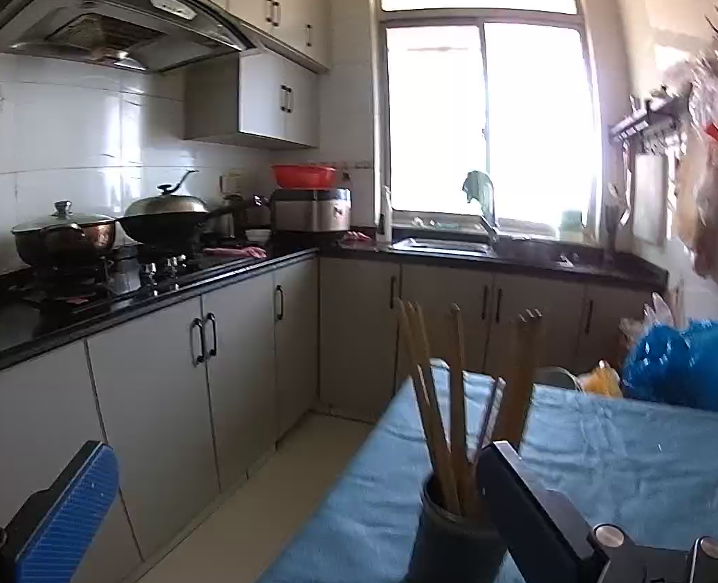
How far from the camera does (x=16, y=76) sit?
2.819ft

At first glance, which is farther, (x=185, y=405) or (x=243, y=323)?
(x=243, y=323)

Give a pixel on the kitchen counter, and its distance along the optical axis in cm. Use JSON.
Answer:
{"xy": [60, 322], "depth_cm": 71.8}

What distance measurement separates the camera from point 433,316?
168.8 cm

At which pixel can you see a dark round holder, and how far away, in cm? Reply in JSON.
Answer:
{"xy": [451, 557], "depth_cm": 25.0}

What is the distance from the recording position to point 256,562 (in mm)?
1033

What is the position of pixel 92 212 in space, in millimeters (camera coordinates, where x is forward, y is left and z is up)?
(1266, 923, 297)

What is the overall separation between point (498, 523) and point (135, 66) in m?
1.749

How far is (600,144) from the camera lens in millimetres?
1766

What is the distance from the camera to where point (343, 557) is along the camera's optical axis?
12.40 inches

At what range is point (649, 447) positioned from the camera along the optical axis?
1.568 feet

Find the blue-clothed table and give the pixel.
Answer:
(648, 481)

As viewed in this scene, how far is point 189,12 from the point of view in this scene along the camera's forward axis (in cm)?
98.4

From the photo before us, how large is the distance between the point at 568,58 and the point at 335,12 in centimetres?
130.7

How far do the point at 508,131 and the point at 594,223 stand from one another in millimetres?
641

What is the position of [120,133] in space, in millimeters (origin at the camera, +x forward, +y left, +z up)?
(1332, 868, 613)

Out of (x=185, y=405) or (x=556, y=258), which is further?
(x=556, y=258)

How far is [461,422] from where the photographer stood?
12.09 inches

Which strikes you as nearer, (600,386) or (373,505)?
(373,505)

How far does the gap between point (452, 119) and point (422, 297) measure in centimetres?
107.9
